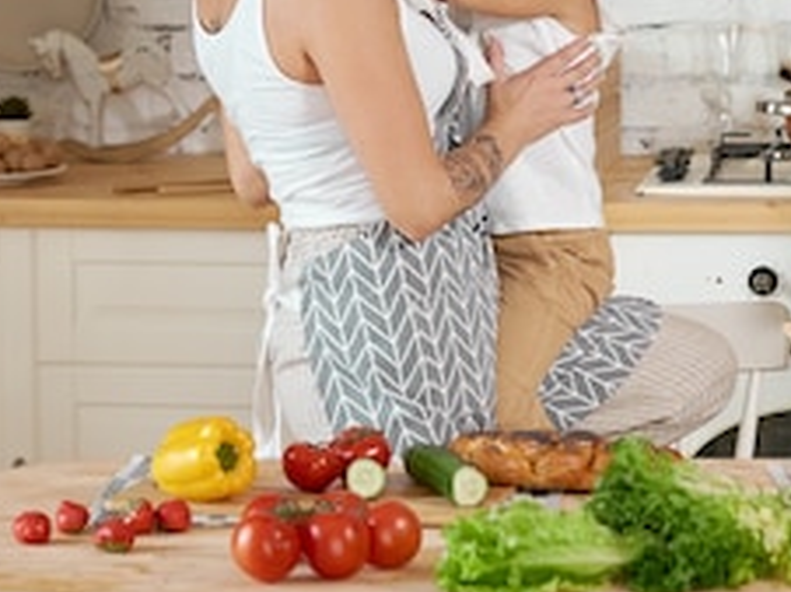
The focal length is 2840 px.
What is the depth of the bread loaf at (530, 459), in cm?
271.5
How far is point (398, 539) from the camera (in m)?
2.46
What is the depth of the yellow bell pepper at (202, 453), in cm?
269.7
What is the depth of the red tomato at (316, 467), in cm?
270.7
